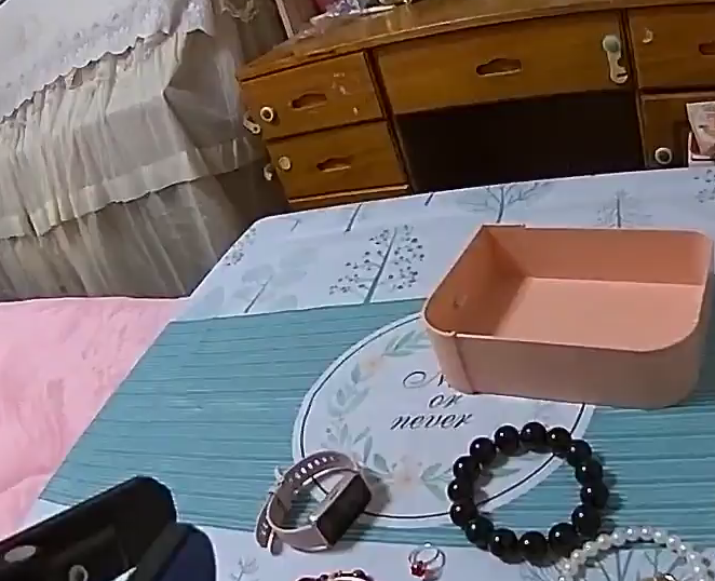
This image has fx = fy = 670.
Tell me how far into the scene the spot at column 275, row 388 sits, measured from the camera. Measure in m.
around 0.503 metres
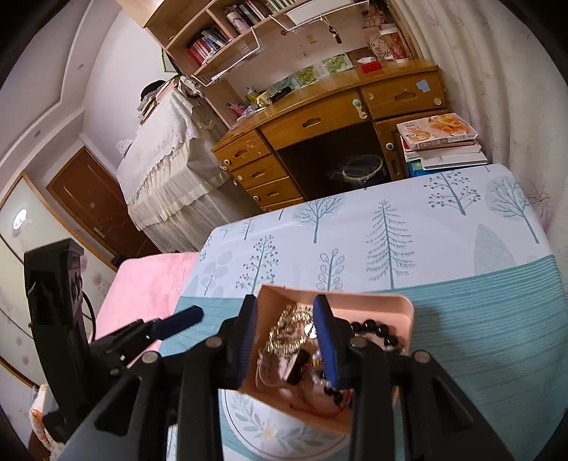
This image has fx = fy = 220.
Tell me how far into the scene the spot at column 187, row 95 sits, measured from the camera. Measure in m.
around 1.003 metres
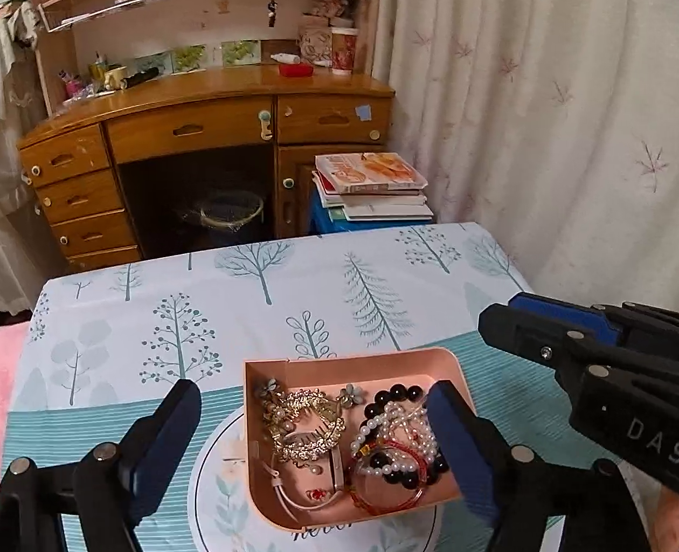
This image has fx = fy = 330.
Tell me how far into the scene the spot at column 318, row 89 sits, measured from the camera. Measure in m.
around 0.821 metres
